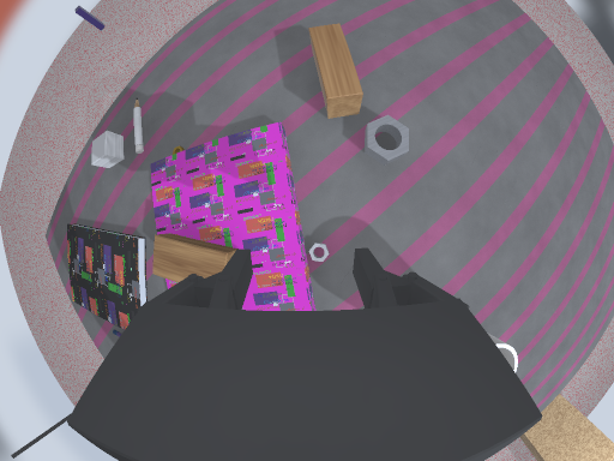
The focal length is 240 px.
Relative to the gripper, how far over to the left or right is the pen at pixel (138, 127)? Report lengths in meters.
left: 0.210 meters
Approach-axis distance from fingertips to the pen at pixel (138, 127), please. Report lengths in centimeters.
15.5 centimeters
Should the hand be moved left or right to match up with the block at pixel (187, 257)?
left
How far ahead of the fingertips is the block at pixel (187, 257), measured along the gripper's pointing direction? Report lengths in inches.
2.1 inches
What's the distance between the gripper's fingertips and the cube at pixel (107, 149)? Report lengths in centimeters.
28.8 centimeters
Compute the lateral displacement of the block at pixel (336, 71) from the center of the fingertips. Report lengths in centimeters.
right: 2.9 centimeters
